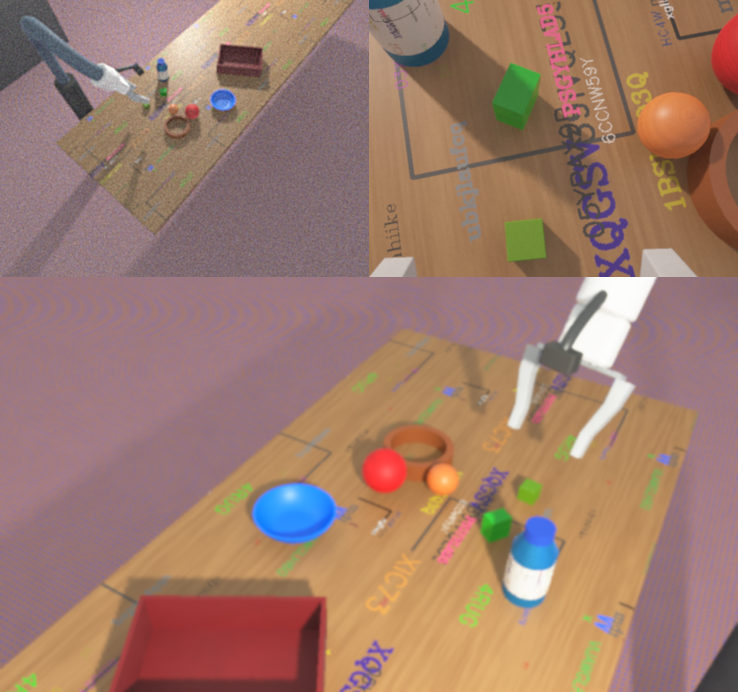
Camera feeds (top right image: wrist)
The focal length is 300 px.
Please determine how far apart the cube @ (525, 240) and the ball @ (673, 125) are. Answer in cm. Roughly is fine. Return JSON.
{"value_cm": 10}
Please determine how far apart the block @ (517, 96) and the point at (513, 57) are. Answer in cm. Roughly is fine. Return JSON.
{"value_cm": 5}
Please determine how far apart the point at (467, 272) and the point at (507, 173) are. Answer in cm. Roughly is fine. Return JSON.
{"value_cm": 6}
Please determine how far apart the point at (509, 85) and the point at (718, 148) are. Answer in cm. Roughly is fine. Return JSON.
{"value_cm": 13}
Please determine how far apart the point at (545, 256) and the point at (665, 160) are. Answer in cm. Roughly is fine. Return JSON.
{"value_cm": 10}
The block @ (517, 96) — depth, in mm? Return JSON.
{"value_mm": 172}
